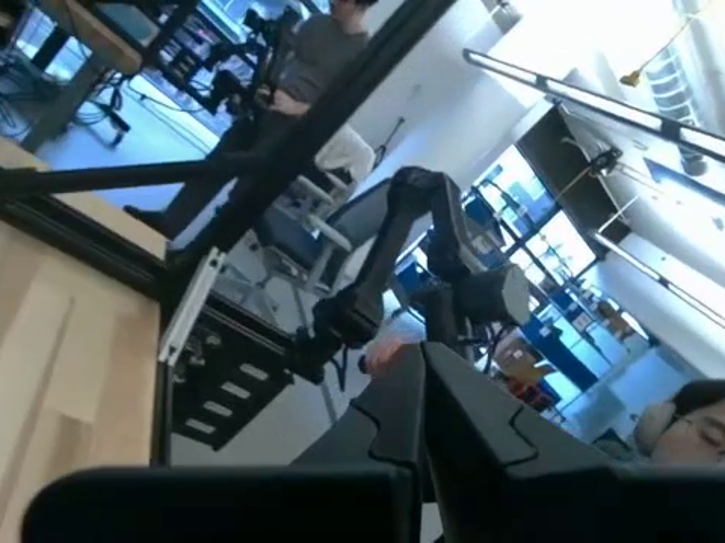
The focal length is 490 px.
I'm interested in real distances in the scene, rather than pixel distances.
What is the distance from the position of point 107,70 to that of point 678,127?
3.33 metres

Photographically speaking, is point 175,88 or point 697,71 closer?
point 175,88

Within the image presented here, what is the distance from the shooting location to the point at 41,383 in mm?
419

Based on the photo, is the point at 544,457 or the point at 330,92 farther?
the point at 330,92

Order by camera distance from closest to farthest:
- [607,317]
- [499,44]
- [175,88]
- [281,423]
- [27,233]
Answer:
[27,233] → [281,423] → [175,88] → [499,44] → [607,317]

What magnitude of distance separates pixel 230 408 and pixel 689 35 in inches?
150.60

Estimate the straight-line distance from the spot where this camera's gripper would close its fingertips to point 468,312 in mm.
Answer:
376

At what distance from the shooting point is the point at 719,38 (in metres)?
3.02

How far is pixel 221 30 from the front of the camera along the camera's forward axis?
2.49 meters

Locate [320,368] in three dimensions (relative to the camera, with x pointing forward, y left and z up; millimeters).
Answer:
(784, 66, -156)

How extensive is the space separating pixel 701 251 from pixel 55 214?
5.40 meters

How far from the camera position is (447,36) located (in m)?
4.63

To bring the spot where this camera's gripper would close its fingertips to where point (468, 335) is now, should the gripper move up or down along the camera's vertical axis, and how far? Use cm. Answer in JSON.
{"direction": "down", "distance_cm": 4.4}

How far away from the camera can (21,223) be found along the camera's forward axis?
0.55 meters

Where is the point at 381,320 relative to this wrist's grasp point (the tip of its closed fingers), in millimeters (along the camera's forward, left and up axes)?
(627, -14, -54)

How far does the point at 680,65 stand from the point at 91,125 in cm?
386.7

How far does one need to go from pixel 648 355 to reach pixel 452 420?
18.451 feet

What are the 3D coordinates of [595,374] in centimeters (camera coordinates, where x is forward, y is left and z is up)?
(493.2, -241.5, -107.1)

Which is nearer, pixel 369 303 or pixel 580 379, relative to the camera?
pixel 369 303

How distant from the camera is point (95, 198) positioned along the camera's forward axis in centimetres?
71.1

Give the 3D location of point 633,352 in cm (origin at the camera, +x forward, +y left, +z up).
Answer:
(486.6, -278.0, -82.9)

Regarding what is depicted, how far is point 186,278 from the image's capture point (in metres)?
0.62

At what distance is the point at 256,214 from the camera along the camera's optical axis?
0.61 metres

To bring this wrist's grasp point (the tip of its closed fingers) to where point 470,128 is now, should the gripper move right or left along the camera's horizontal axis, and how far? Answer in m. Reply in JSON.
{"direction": "right", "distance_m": 1.017}

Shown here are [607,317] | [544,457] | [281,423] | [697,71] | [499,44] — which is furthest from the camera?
[607,317]

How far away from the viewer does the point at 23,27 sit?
34.0 cm

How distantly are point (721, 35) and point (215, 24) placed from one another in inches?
120.94
